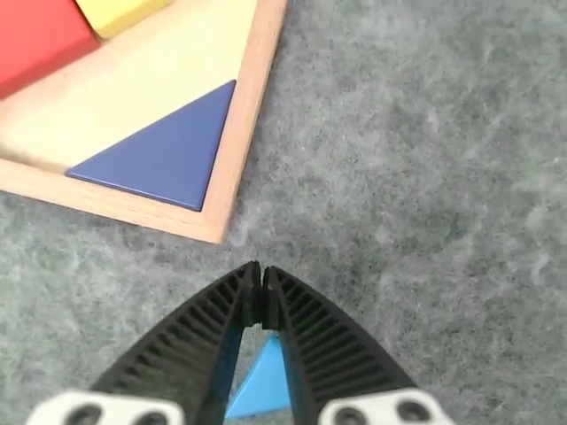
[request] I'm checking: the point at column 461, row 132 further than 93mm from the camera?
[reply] yes
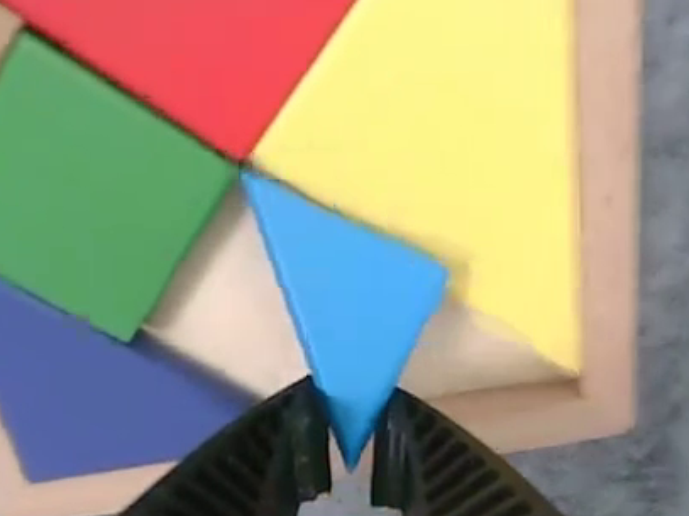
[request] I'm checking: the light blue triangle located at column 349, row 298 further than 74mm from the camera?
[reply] yes
